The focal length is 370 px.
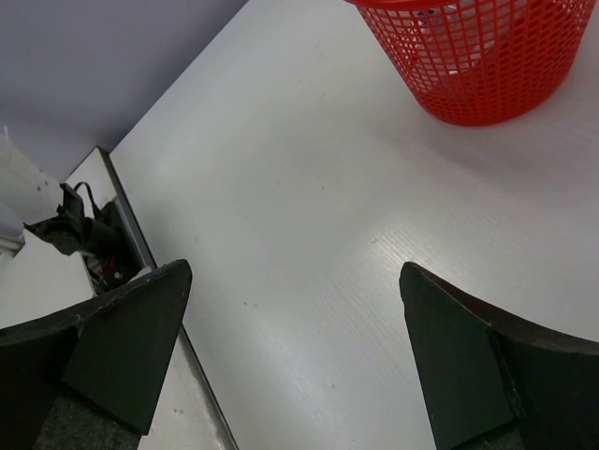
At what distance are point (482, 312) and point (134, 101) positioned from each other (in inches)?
35.21

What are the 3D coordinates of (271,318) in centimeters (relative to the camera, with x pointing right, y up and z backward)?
(-4.5, -12.0, -46.0)

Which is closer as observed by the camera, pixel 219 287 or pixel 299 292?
pixel 299 292

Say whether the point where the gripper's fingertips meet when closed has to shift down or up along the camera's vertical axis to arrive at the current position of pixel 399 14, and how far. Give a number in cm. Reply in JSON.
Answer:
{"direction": "up", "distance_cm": 17.9}

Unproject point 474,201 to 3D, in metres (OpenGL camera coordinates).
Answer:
(0.180, 0.023, -0.395)

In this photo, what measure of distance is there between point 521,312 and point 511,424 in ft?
1.035

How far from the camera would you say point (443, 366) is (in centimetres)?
10.2

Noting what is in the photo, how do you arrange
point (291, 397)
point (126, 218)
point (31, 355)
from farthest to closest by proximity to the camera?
point (126, 218) > point (291, 397) > point (31, 355)

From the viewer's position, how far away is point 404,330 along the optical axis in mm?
379

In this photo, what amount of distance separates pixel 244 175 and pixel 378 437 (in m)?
0.398

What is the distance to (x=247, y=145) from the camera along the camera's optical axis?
60.3 cm

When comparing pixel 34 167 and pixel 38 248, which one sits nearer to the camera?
pixel 34 167

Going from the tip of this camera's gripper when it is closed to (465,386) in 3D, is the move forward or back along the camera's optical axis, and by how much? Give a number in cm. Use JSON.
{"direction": "back", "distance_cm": 6.2}

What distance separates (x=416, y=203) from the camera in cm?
42.6

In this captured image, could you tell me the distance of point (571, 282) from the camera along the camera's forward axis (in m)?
0.327

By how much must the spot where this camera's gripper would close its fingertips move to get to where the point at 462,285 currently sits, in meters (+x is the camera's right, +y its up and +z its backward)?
(0.162, -0.044, -0.220)

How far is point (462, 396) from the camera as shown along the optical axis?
0.292 feet

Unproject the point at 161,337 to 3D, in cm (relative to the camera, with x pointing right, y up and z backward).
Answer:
(-4.9, -3.8, -12.2)

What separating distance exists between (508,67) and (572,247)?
6.90 inches

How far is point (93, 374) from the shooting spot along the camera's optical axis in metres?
0.084

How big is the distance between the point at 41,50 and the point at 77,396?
825mm

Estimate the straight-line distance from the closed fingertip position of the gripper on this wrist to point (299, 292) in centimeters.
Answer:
31.3

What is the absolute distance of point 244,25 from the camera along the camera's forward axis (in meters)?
0.744

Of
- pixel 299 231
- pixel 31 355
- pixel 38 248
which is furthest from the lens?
pixel 38 248

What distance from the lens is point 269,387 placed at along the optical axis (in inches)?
16.84

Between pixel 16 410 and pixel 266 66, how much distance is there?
67.3 centimetres
